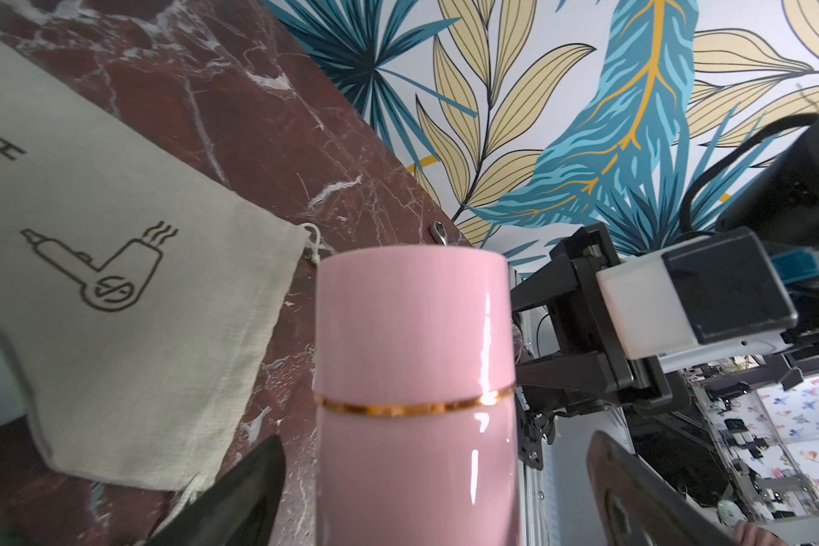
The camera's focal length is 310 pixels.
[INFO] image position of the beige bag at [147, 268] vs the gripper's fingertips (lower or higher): Higher.
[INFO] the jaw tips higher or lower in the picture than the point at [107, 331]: Lower.
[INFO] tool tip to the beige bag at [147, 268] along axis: 5.2 in.
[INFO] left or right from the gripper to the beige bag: Left.
